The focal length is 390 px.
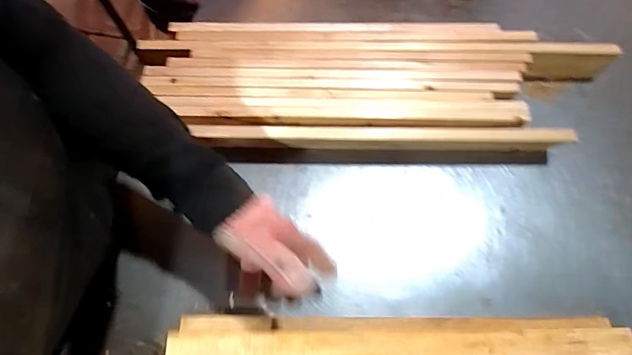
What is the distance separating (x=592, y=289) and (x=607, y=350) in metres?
0.09

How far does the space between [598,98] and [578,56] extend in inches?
2.96

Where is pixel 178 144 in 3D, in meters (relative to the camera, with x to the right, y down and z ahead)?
(-0.117, -0.028, 0.327)

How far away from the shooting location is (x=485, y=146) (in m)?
0.53

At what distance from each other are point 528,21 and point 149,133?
0.59 m

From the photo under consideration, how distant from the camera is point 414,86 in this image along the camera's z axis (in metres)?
0.51

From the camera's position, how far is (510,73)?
509 mm

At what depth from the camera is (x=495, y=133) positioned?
482 mm

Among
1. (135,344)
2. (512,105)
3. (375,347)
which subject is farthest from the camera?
(512,105)

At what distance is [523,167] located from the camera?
0.53m

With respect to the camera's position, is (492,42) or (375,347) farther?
(492,42)

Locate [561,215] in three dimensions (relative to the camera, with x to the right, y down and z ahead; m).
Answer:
(0.326, 0.050, 0.512)

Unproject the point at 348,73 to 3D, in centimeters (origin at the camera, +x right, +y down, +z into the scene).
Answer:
(4.3, -13.8, 51.2)

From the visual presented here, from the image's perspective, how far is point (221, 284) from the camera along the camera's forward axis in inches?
18.48

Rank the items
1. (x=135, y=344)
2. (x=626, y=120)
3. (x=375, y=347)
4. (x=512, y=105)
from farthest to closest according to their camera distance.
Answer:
(x=626, y=120) → (x=512, y=105) → (x=135, y=344) → (x=375, y=347)

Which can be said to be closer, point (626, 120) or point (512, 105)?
point (512, 105)

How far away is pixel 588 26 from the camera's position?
1.917 feet

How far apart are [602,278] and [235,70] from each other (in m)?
0.54

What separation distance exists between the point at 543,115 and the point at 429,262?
0.28m

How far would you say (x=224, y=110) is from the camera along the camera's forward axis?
49.4cm

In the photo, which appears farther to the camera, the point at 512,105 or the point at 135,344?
the point at 512,105

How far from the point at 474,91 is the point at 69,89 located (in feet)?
1.47

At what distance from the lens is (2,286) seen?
0.17 meters
